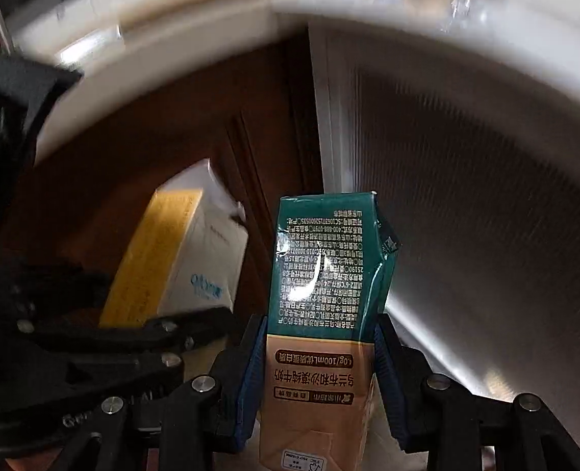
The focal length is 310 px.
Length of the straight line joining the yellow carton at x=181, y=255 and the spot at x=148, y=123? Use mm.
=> 158 millimetres
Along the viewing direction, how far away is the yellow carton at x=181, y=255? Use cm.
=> 15.3 centimetres
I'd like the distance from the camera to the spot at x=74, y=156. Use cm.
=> 21.6 centimetres
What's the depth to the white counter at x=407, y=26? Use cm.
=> 13.4 centimetres
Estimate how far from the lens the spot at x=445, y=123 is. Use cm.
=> 17.7 centimetres
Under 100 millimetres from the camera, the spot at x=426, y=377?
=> yep
